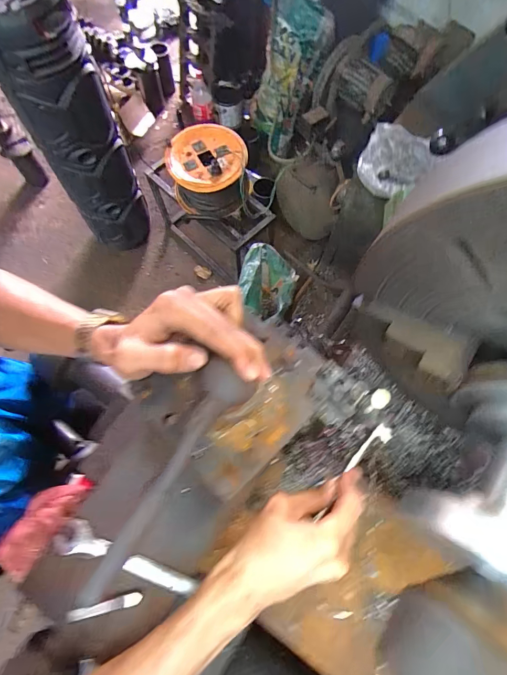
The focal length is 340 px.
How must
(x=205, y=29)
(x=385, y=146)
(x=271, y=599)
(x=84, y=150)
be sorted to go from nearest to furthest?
(x=271, y=599) < (x=385, y=146) < (x=84, y=150) < (x=205, y=29)

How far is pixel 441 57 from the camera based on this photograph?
110.3cm

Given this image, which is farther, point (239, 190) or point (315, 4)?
point (315, 4)

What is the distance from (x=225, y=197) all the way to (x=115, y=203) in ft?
1.527

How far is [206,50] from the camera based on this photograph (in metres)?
1.632

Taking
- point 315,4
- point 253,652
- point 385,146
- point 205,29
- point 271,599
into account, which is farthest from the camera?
point 205,29

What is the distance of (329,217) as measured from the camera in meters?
1.383

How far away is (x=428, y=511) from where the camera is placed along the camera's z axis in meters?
0.282

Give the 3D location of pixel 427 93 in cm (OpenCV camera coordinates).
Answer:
(44.3, -61.5, 88.5)

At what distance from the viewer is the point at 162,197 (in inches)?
62.24

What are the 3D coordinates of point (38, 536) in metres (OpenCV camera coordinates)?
(-0.290, 0.270, 0.459)

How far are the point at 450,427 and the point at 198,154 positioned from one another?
112.6 cm

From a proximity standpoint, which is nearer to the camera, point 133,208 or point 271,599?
point 271,599

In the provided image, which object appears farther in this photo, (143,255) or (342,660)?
(143,255)

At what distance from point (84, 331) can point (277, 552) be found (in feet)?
0.819

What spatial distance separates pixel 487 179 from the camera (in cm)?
26.5

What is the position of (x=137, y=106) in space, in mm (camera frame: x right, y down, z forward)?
(-542, -1078, 1672)

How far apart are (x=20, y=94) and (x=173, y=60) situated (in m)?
1.131

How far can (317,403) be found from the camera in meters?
0.320

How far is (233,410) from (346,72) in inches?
47.51

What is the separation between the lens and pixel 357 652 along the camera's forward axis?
1.214 ft

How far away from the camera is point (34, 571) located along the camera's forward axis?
333mm

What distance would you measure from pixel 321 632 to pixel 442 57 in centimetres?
151.1
